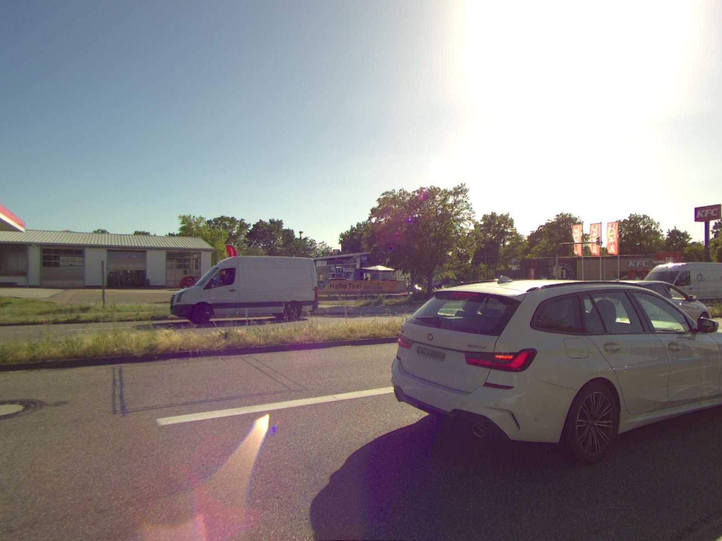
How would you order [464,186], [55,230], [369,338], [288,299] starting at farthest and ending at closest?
[55,230]
[464,186]
[288,299]
[369,338]

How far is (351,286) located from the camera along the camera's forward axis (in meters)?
35.5

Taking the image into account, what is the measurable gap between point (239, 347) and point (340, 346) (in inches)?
79.6

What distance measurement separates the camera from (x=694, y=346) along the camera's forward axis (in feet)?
14.6

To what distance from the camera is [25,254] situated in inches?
1828

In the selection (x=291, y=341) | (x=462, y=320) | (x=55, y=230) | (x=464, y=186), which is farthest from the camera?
(x=55, y=230)

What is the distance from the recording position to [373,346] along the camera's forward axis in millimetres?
9128

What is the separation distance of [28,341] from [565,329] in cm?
841

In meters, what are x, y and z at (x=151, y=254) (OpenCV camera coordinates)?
(-24.37, -1.73, 52.33)

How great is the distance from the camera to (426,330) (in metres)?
3.81

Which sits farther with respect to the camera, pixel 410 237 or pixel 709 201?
pixel 709 201

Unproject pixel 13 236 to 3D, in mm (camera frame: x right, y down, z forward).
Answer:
(-36021, -3444, 46754)

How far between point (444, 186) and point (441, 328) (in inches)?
1227

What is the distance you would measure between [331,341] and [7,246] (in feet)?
166

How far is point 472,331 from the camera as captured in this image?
3464mm

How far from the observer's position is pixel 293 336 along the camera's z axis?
30.4 ft

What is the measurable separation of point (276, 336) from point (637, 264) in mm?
78645

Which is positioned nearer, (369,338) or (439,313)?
(439,313)

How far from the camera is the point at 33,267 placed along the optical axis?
154 ft

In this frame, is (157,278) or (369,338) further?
(157,278)

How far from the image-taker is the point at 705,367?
452 centimetres

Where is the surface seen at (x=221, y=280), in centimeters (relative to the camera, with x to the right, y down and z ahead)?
(-543, 36, 1744)

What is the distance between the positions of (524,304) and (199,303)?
15425mm
